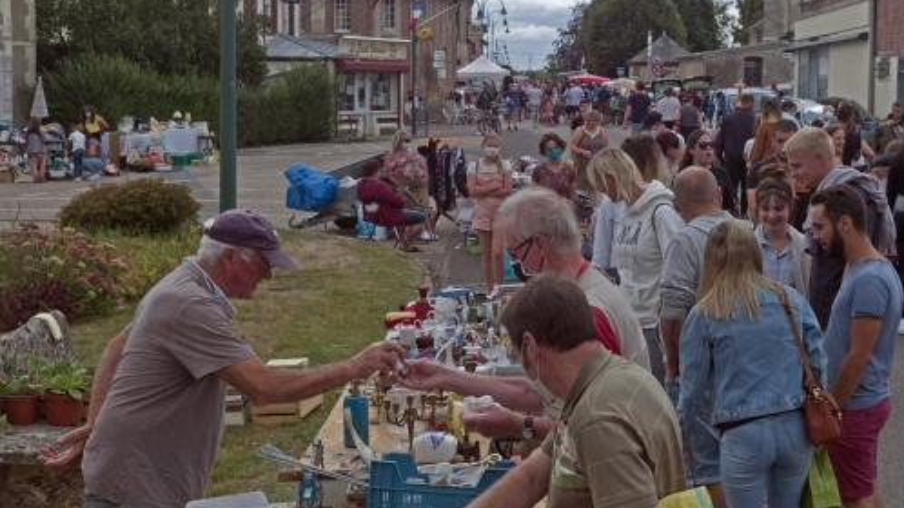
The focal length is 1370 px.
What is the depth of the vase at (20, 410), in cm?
920.3
